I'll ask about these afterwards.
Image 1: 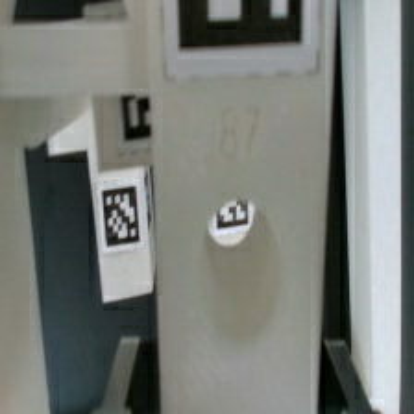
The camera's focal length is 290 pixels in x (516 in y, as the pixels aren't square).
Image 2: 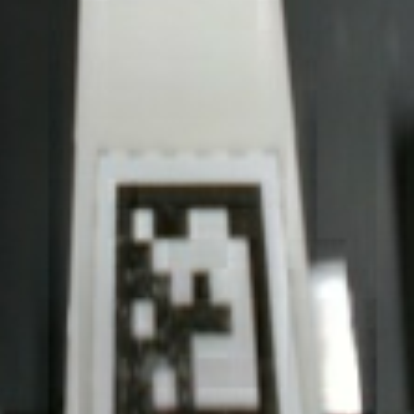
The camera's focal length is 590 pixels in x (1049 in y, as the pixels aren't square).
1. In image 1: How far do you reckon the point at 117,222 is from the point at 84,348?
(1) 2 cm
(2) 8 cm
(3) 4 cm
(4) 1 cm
(2) 8 cm
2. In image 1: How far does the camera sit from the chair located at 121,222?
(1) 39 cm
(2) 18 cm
(2) 18 cm
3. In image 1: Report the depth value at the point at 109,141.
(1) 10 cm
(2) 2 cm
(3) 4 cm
(1) 10 cm
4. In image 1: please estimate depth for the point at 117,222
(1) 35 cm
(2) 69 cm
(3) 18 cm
(3) 18 cm
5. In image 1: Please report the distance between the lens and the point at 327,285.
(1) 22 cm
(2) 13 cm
(1) 22 cm
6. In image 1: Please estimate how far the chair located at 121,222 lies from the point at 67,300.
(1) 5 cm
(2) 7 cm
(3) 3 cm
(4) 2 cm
(2) 7 cm
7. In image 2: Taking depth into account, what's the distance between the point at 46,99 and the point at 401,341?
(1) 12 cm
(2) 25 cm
(1) 12 cm
